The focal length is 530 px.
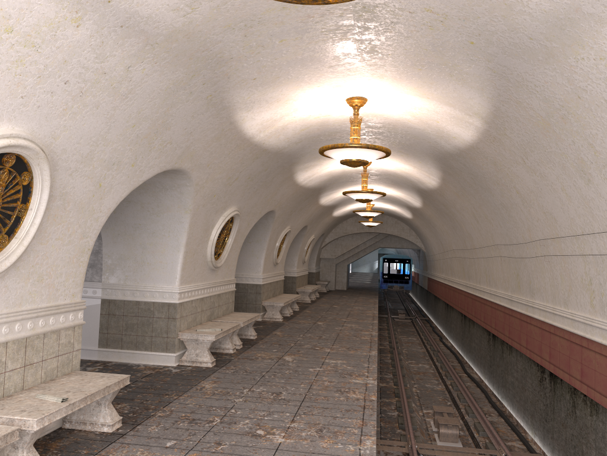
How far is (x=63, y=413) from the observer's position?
4275 mm

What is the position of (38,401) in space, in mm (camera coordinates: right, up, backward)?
(-2194, -1437, -4358)

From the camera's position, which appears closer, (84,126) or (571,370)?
(84,126)

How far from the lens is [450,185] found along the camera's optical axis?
1103cm

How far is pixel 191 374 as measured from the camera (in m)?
7.65

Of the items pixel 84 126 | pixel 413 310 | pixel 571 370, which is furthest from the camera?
pixel 413 310

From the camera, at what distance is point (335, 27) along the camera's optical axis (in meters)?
5.06

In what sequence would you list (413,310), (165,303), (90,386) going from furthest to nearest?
(413,310) → (165,303) → (90,386)

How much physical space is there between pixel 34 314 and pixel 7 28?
102 inches

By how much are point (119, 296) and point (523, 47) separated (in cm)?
675

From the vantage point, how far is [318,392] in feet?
22.8

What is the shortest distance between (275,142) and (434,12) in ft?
14.4

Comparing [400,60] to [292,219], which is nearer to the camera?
[400,60]

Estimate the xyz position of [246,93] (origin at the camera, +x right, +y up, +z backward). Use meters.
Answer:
(-0.67, 1.59, -6.23)

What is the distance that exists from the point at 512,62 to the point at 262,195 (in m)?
6.83

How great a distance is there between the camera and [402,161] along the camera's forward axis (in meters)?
11.3

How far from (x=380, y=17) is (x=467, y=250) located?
10.1 metres

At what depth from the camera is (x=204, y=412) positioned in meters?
5.90

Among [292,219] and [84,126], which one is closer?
[84,126]

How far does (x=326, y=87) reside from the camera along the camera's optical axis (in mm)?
6791

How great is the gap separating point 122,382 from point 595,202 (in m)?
5.13

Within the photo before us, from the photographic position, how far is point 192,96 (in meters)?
5.56

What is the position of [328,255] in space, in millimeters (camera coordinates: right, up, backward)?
(1315, -1408, -27448)
